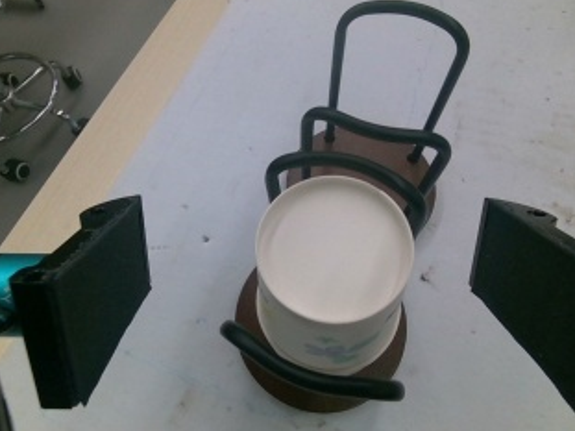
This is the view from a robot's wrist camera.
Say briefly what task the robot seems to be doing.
Handling a cup on a rack
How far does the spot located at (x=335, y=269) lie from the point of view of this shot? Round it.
Roughly 13 cm from the viewpoint.
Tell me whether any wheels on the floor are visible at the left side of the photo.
Yes, there are.
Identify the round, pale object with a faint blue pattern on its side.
It looks like a white ceramic cup, or a stack of them, turned upside down.
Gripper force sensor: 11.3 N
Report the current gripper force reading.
11.3 N
